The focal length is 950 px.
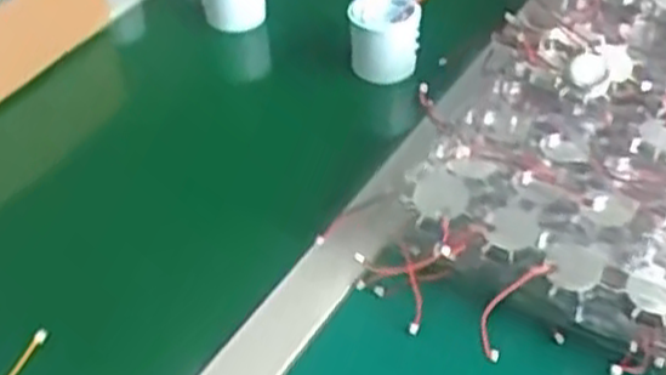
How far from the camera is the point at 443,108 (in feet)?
2.171

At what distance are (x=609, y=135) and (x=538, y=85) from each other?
2.43 inches

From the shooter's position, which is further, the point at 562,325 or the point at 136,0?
the point at 136,0

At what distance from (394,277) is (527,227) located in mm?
83

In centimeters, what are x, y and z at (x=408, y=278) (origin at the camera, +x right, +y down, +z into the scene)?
(4.4, 5.3, 55.3)

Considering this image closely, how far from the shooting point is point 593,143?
0.587 m

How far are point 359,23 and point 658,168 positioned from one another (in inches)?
10.25

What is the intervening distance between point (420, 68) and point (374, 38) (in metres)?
0.045

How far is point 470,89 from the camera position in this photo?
2.188ft

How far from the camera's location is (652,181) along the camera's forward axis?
567mm

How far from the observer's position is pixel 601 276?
51.8 centimetres

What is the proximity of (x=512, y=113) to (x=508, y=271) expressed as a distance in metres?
0.124

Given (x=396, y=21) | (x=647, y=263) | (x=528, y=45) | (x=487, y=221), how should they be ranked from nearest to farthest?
(x=647, y=263), (x=487, y=221), (x=528, y=45), (x=396, y=21)

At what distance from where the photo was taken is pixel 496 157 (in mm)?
593

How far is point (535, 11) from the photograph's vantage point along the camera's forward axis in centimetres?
68.5

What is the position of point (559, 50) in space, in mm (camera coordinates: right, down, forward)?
(157, -95, 651)

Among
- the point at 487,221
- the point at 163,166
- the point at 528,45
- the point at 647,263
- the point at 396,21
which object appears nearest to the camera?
the point at 647,263

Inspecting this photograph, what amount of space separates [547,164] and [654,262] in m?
0.097

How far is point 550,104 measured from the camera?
630 millimetres

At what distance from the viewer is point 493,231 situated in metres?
0.549

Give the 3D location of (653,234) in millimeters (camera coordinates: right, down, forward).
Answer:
(185, 27, 540)

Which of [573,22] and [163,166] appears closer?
[573,22]
